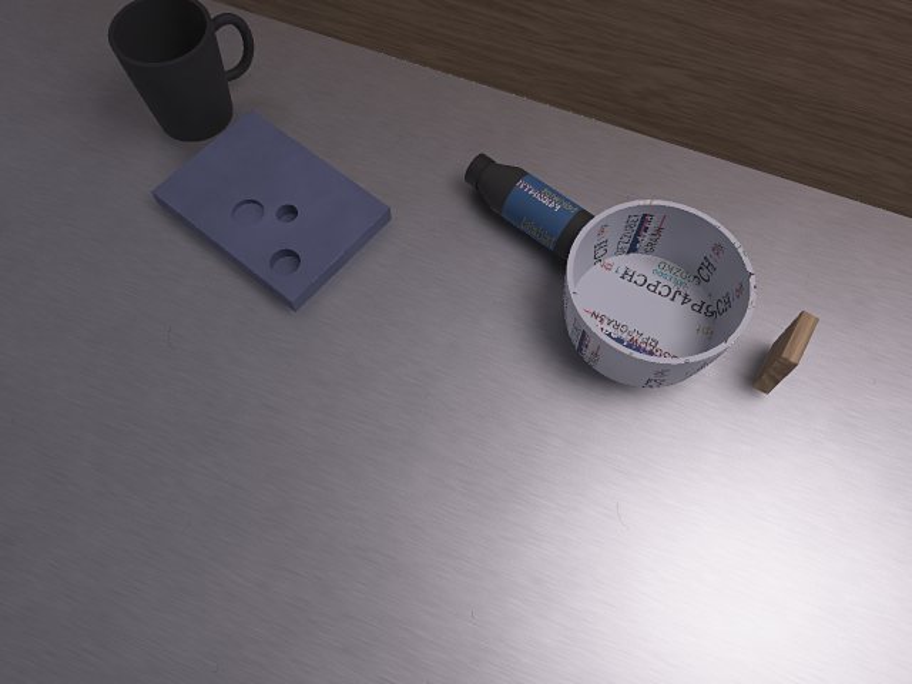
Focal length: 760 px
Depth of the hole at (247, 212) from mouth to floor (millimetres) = 6 mm
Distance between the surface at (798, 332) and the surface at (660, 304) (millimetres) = 117 mm
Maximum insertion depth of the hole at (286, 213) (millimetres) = 15 mm
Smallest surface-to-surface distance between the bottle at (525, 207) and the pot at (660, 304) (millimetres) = 6 mm
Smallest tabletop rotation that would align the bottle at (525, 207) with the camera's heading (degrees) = 52 degrees
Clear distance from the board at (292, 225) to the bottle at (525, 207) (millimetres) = 73 mm
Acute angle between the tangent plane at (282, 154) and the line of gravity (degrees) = 90 degrees
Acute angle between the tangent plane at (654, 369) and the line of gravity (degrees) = 3 degrees
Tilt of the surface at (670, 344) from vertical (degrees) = 90 degrees
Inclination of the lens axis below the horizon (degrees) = 65 degrees
